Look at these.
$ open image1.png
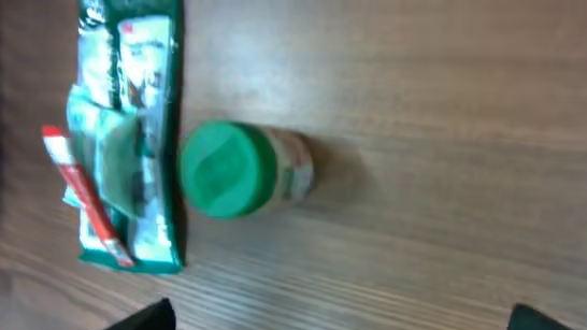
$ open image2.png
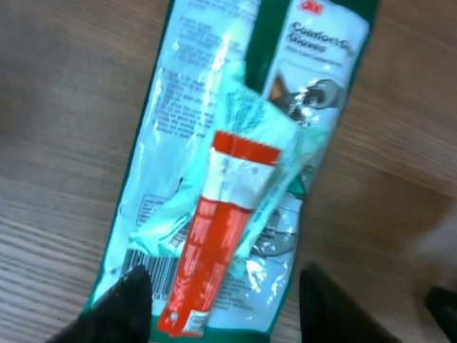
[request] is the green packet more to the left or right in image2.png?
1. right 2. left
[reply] 1
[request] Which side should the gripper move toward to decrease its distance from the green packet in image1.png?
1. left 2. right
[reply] 1
